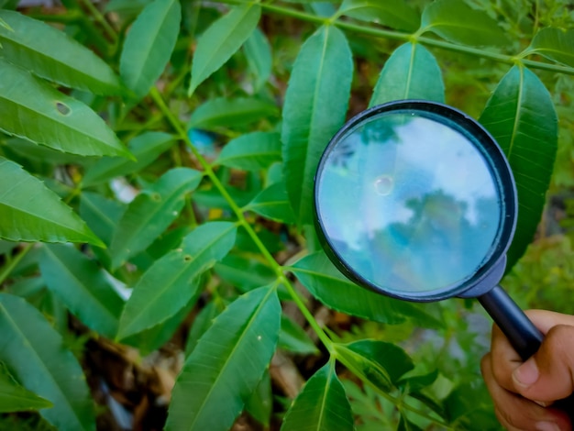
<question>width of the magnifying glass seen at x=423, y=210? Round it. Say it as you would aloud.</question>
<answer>nine centimetres</answer>
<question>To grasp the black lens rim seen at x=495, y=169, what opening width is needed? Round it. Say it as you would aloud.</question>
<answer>eight centimetres</answer>
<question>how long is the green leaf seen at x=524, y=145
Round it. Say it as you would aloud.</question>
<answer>eight centimetres</answer>
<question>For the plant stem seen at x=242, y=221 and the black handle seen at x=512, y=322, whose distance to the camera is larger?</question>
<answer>the plant stem</answer>
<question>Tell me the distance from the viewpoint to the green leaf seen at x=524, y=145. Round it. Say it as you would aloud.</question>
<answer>thirty-one centimetres</answer>
